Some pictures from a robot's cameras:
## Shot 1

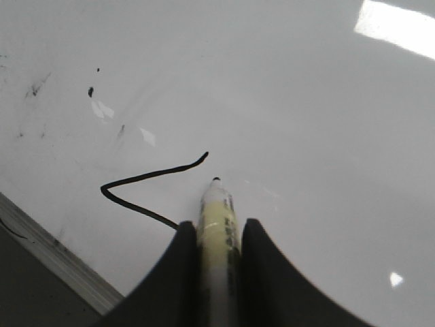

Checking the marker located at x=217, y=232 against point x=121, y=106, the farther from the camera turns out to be point x=121, y=106.
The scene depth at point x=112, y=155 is 229mm.
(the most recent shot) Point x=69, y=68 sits 243mm from the camera.
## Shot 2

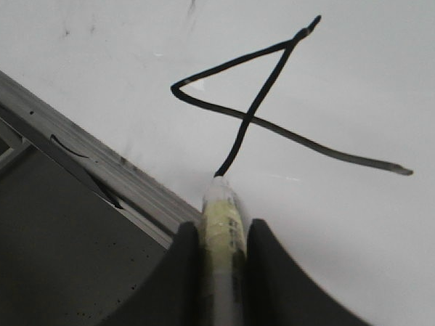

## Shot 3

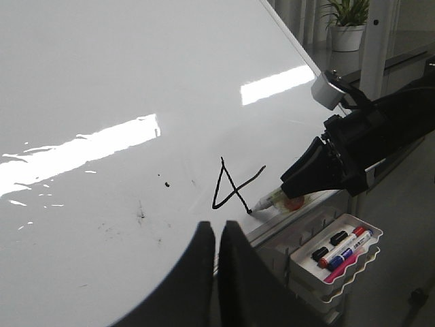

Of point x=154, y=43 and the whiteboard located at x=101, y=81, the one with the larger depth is point x=154, y=43.
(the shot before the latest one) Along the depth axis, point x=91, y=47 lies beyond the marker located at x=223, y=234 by 99mm.
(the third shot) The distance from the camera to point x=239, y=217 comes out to 441mm.
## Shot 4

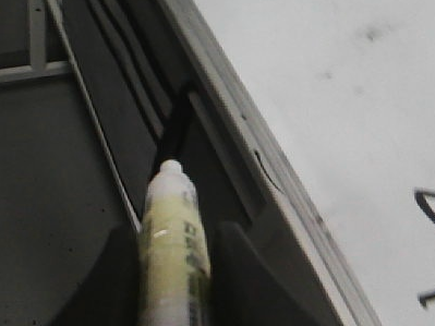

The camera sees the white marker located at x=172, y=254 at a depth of 103mm.
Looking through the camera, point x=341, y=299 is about 294mm away.
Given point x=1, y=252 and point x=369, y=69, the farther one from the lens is point x=1, y=252.
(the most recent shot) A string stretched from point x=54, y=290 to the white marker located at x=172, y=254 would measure 1075mm.
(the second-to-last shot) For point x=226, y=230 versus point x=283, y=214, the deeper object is point x=283, y=214.
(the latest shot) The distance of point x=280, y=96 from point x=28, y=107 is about 1106mm.
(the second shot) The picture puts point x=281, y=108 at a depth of 163mm.
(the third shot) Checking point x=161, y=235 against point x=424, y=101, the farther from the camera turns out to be point x=161, y=235.
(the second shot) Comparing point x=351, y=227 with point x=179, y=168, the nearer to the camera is point x=351, y=227.
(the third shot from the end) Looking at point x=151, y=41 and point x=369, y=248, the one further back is point x=151, y=41.
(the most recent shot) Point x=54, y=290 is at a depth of 1098mm.
